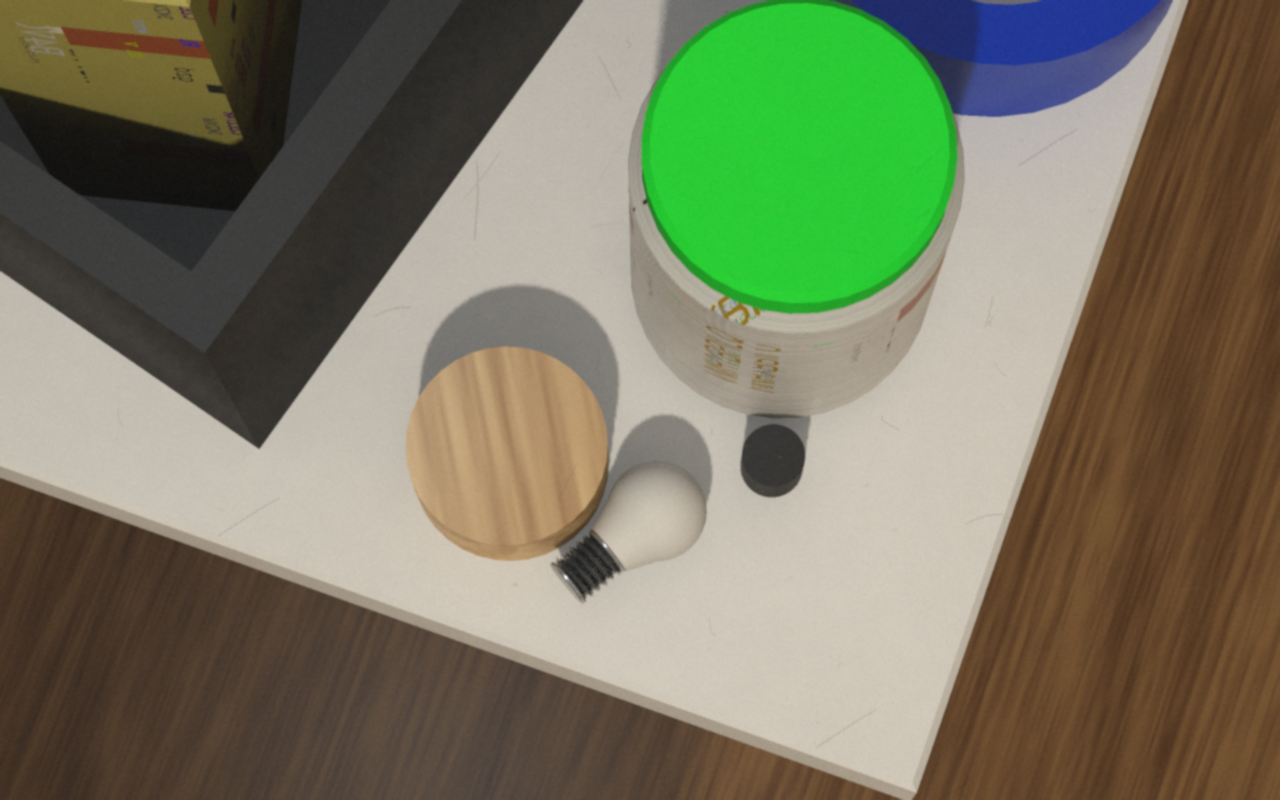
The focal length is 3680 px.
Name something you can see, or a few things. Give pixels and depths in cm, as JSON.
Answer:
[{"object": "jar", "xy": [791, 206], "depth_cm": 84.1}, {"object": "cap", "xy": [772, 460], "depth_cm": 94.3}]

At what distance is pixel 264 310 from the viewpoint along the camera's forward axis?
87.1 cm

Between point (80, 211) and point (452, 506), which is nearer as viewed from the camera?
point (80, 211)

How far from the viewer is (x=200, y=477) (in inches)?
37.78

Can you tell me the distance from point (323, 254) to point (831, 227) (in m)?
0.131

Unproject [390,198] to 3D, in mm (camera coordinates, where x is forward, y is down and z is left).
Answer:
(920, -50, 62)

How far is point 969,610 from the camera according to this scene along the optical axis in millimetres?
952

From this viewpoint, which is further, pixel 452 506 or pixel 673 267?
pixel 452 506

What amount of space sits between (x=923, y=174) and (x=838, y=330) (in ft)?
0.141

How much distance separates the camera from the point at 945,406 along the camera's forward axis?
96.3 centimetres

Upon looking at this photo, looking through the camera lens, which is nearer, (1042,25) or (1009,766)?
(1042,25)

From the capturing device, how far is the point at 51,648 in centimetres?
184.6

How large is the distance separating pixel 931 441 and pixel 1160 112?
3.187ft

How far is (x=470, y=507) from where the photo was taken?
93.2 centimetres

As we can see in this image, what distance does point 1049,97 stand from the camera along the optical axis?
0.967 metres

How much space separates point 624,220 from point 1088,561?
0.919 m

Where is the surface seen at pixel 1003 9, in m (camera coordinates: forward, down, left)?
(0.934, -0.099, -0.092)

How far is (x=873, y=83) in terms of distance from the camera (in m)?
0.847
